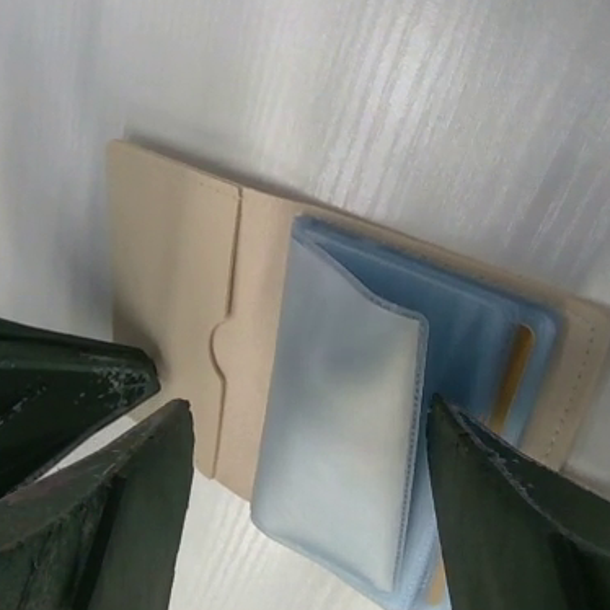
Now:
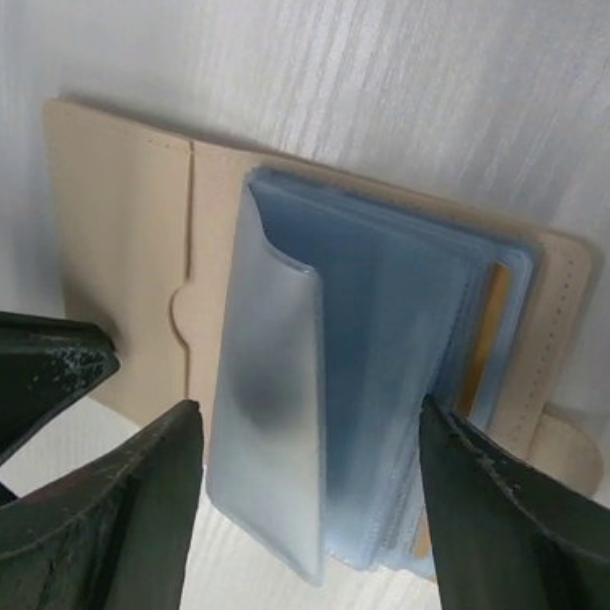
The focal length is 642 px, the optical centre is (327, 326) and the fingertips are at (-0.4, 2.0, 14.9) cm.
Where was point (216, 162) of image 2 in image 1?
[261, 208]
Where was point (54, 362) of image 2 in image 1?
[100, 381]
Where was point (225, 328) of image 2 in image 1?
[277, 361]
